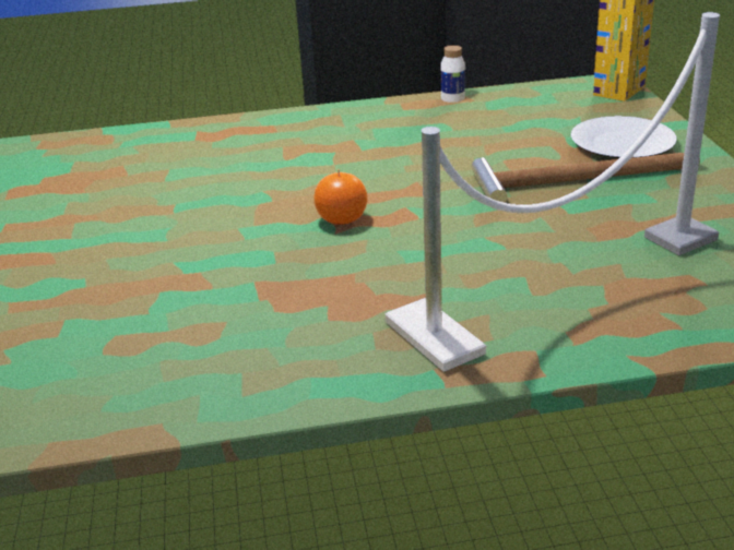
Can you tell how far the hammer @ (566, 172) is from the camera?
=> 1.41 m
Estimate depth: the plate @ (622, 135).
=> 1.55 m
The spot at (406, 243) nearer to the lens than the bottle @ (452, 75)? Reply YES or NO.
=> YES
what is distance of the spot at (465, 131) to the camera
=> 1.61 m
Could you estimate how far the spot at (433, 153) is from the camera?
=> 0.97 m
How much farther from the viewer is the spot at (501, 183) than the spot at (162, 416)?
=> 0.40 m
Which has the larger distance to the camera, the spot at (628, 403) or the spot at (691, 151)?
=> The spot at (628, 403)
